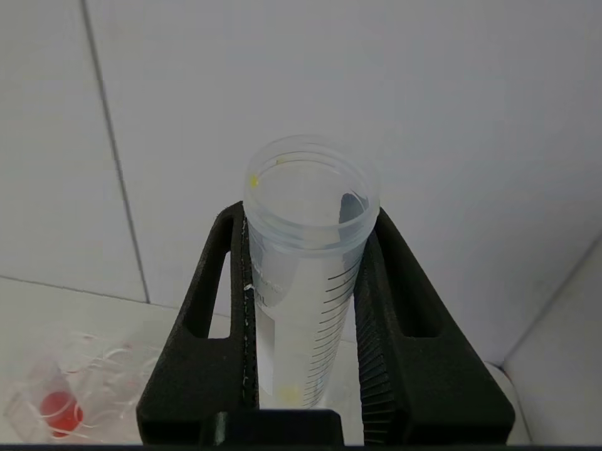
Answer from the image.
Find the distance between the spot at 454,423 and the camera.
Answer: 9.0 cm
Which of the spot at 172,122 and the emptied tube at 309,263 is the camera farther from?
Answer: the spot at 172,122
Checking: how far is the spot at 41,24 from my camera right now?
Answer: 27.3 cm
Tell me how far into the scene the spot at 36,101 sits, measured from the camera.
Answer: 31.1 cm
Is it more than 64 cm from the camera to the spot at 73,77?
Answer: no
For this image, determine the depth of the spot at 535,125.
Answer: 28.9 cm
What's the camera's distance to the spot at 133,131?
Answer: 32.0 cm
